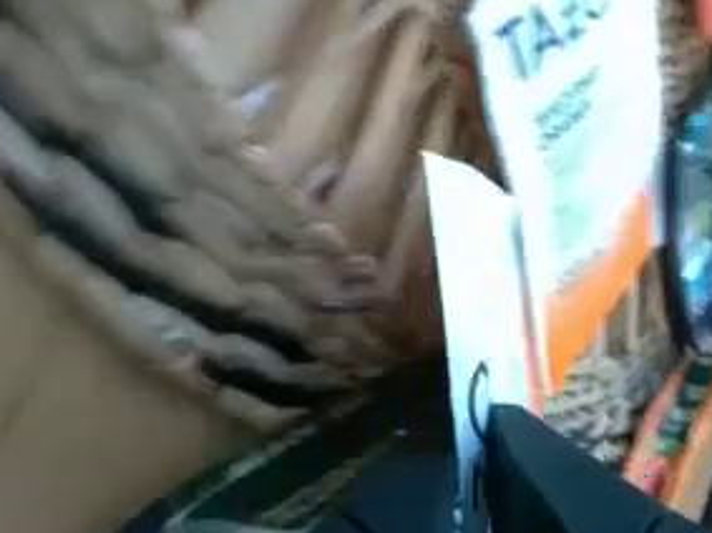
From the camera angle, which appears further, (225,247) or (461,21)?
(461,21)

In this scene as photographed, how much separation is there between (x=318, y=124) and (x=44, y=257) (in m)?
0.041

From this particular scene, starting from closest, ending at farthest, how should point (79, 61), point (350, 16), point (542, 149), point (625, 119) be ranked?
point (79, 61) → point (350, 16) → point (542, 149) → point (625, 119)

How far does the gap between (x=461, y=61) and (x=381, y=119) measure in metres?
0.021

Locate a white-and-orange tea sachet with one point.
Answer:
(474, 313)

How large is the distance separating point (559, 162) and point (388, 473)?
89 mm

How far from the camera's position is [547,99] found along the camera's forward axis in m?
0.144

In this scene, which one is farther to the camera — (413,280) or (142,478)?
(413,280)

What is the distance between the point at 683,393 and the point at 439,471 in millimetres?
175

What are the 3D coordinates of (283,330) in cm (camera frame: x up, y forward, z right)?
(-0.9, 10.9, -1.0)

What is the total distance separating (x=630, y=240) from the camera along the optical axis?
0.627ft

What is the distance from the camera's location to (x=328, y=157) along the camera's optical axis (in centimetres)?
11.1

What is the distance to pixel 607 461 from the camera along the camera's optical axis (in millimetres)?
209

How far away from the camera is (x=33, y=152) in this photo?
0.079 metres

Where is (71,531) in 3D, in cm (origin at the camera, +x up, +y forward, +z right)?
(-3.1, 9.3, -3.3)

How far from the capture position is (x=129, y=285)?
90mm

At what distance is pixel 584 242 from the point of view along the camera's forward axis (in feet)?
0.552

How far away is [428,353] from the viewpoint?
5.31 inches
